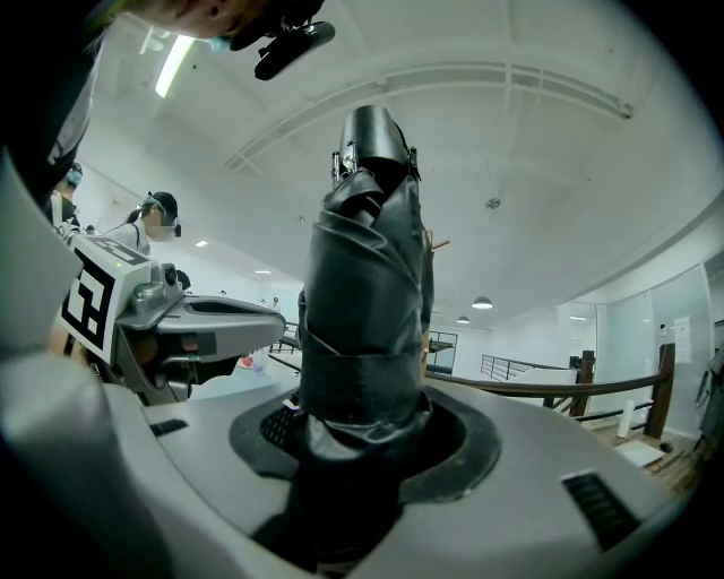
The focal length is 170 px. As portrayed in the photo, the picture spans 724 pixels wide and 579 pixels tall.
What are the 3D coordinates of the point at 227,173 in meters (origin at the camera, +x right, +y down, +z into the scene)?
(-2.468, -2.111, 2.222)

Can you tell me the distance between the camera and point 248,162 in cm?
211.5

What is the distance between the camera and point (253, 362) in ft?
3.198

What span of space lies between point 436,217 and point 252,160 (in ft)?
11.372

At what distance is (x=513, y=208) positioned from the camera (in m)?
2.190

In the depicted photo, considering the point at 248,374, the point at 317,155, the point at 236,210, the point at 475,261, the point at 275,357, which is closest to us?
the point at 248,374

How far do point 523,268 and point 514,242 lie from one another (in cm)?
85.5

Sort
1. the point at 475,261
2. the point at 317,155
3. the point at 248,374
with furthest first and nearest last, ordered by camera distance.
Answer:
the point at 475,261
the point at 317,155
the point at 248,374

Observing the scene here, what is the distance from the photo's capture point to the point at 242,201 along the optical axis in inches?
111.62

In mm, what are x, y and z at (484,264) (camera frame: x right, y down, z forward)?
(3030, -670, 3786)

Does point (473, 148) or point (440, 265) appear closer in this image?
point (473, 148)

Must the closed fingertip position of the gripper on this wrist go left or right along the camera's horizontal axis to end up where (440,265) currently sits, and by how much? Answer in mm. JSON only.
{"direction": "right", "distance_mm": 2078}

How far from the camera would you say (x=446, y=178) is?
7.157 ft

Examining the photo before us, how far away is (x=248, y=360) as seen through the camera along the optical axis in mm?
1005

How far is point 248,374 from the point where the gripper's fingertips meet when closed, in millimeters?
1196

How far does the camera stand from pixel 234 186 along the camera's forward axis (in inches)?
97.37

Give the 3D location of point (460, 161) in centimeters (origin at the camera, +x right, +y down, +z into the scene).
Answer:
(132.5, -179.0, 184.2)

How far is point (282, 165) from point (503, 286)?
603.5cm

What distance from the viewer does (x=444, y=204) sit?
2691 millimetres

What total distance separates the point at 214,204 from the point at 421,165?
4.014 m

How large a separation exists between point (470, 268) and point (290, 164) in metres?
4.667

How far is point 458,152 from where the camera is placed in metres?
1.727

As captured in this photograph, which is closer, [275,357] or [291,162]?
[275,357]

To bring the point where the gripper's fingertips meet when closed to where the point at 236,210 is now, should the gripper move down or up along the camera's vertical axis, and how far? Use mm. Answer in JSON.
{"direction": "up", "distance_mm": 1769}

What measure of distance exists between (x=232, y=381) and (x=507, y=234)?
14.473 feet

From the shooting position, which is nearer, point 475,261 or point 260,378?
point 260,378

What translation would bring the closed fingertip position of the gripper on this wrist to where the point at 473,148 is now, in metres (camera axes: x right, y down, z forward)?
(1.409, -1.889, 1.498)
